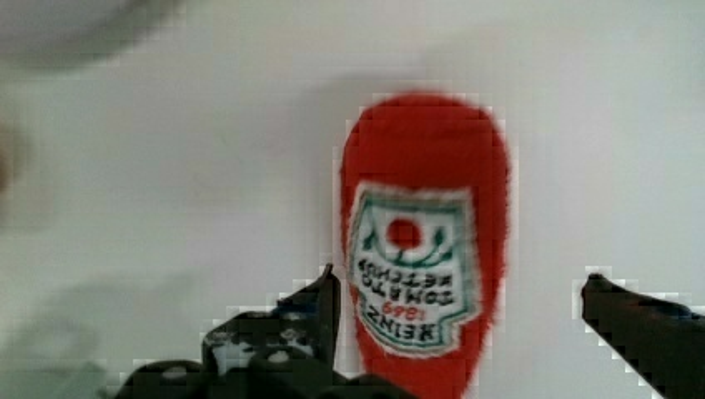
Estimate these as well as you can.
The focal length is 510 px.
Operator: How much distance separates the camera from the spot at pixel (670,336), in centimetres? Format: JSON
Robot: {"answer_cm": 12.5}
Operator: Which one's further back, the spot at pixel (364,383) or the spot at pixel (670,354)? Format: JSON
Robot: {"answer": "spot at pixel (670,354)"}
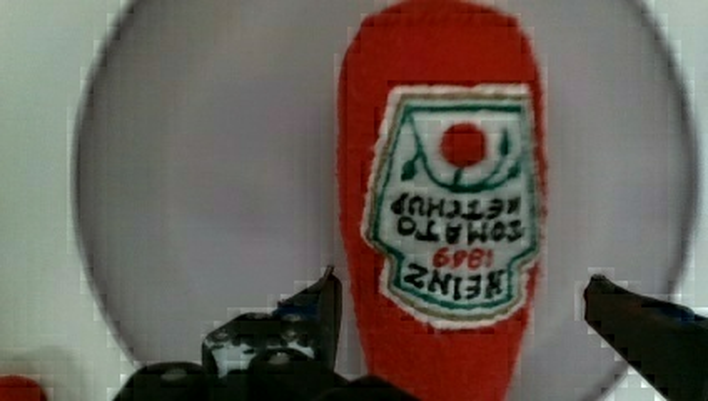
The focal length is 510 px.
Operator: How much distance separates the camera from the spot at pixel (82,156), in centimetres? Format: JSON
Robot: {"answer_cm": 21.4}
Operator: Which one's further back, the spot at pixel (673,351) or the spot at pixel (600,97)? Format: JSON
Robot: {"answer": "spot at pixel (600,97)"}
